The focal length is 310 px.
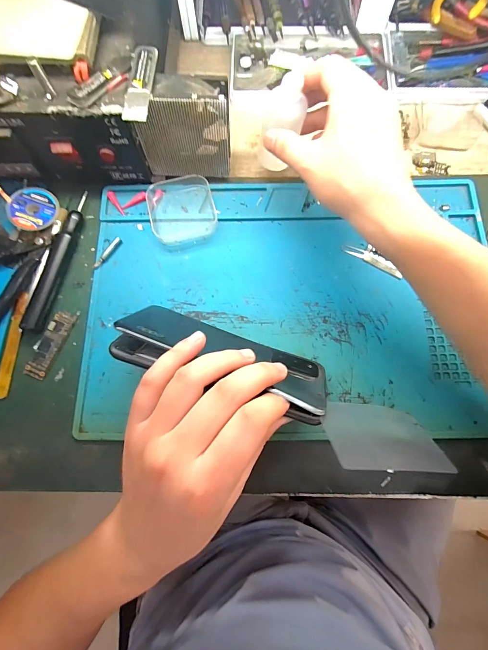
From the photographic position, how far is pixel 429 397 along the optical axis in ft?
0.864

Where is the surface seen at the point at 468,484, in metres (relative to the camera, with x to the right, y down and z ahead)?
(0.181, 0.129, 0.248)

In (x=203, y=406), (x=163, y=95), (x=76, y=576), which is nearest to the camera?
(x=203, y=406)

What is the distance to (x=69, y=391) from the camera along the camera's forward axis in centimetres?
27.2

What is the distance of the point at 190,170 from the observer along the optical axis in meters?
0.313

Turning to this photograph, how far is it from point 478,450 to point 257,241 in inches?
10.37

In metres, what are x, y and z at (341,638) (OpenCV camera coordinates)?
(0.083, 0.267, 0.263)

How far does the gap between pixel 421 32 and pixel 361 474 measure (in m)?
0.490

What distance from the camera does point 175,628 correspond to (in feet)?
1.030

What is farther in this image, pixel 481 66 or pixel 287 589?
pixel 481 66

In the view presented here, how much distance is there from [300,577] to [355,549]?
0.501ft

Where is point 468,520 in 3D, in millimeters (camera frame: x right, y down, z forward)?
(669, 580, 913)

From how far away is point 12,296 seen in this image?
0.286 meters

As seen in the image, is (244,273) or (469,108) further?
(469,108)

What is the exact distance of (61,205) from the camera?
0.312 meters

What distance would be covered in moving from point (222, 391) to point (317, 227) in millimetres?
204

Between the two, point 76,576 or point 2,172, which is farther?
point 2,172

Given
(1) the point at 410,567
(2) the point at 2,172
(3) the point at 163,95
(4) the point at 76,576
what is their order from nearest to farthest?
(4) the point at 76,576, (3) the point at 163,95, (2) the point at 2,172, (1) the point at 410,567

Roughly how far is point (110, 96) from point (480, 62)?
40.7 centimetres

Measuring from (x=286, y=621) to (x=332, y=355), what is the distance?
9.51 inches

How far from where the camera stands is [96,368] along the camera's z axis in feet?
0.901

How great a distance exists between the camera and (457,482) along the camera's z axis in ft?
0.815

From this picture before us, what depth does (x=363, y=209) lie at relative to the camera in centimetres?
20.8
